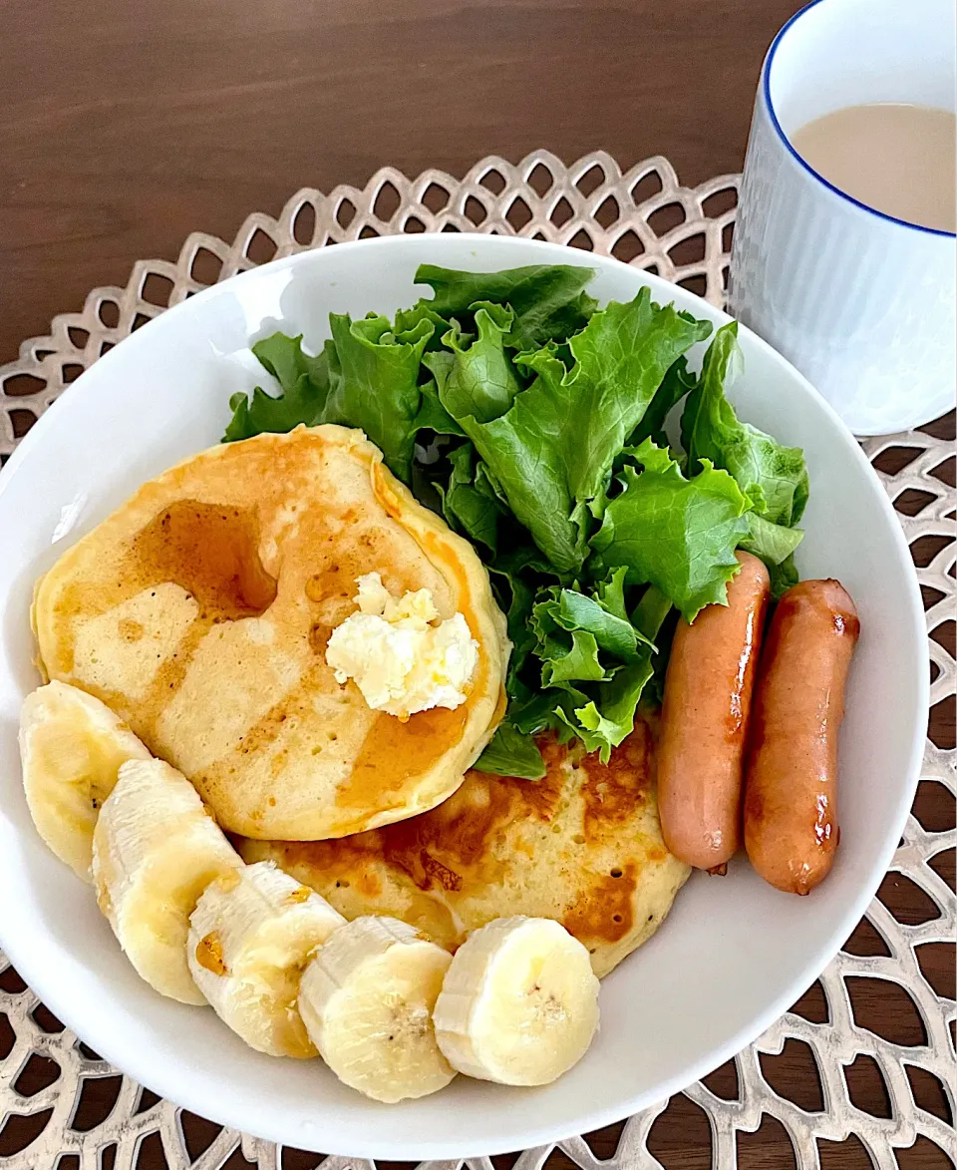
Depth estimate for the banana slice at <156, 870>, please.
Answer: approx. 39 centimeters
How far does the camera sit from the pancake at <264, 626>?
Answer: approx. 43 centimeters
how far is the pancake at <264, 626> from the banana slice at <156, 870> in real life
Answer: approx. 7 centimeters
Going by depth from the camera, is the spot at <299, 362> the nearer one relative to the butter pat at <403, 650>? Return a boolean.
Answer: false
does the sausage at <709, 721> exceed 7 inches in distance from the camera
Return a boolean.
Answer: true
